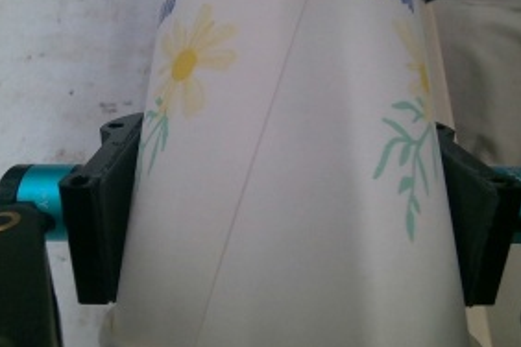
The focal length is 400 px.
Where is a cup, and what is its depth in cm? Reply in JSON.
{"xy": [289, 144], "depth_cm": 6.7}
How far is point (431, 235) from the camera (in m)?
0.069
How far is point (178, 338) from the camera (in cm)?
6.3
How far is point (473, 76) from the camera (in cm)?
35.6
